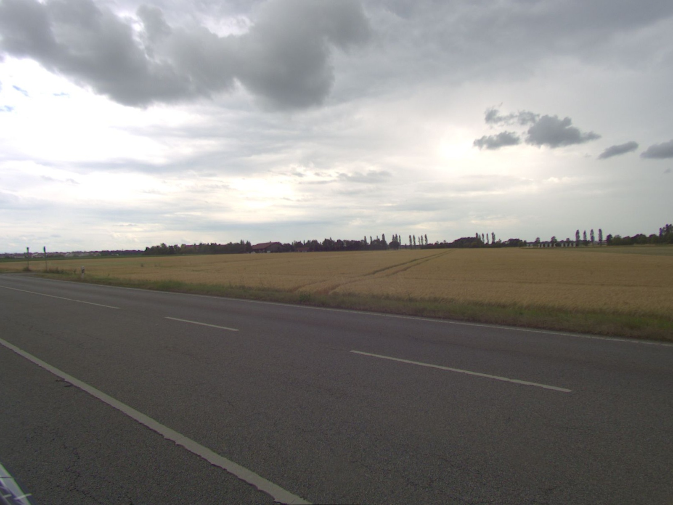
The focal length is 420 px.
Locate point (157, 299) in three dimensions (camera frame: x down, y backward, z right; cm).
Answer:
(171, -1573, -683)

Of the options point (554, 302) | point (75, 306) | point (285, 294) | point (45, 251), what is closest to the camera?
point (554, 302)

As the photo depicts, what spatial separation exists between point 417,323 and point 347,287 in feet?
32.9

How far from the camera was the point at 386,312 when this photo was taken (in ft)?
36.7

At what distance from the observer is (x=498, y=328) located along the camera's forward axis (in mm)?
8731

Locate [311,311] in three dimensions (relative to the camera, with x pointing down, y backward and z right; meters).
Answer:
(1.60, -11.71, -0.69)

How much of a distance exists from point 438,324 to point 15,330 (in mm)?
9017

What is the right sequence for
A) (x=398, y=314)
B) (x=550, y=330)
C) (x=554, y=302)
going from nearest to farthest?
(x=550, y=330)
(x=398, y=314)
(x=554, y=302)

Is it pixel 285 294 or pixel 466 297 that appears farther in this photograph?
pixel 285 294

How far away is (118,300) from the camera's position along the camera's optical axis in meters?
15.2

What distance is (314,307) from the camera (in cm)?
1271

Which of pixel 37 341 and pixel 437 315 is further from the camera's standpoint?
pixel 437 315

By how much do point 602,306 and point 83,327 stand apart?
13.0m

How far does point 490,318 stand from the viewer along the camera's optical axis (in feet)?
31.4

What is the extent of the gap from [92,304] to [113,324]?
18.6 ft

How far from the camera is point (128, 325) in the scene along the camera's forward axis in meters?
9.34

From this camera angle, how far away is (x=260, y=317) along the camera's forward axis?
10388 mm

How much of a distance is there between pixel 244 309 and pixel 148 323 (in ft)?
10.5

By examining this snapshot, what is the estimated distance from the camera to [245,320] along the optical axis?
1016cm

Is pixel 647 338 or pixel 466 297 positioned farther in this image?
pixel 466 297

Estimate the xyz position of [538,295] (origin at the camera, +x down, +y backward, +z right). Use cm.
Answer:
(138, -1431, 673)

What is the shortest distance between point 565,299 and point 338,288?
35.9 ft

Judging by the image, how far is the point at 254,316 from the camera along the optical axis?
10664 mm
